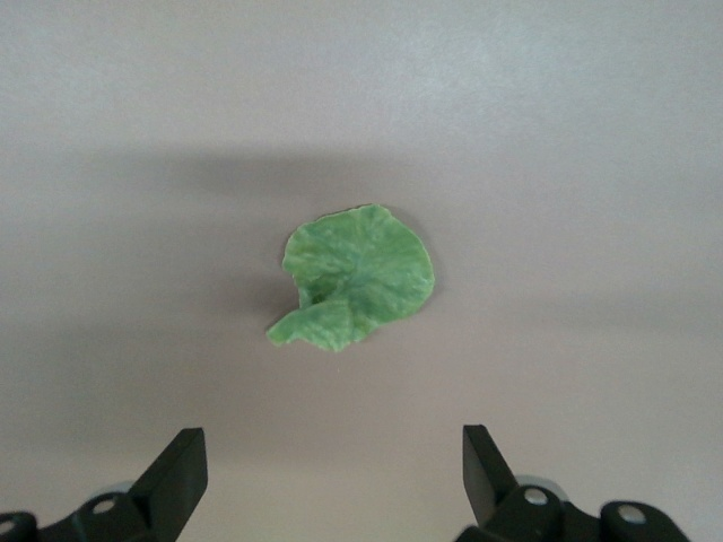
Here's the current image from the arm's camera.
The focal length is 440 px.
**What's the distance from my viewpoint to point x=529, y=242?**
Point x=529, y=242 sits about 13.1 in away.

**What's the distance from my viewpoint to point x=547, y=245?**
Point x=547, y=245 sits about 13.2 in away.

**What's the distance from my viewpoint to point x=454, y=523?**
Point x=454, y=523 sits about 16.9 in away.

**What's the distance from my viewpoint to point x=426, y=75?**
Point x=426, y=75 sits about 11.7 in away.

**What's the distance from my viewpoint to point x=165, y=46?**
Point x=165, y=46 sits about 11.7 in away.

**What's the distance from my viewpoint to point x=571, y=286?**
Point x=571, y=286 sits about 13.5 in away.

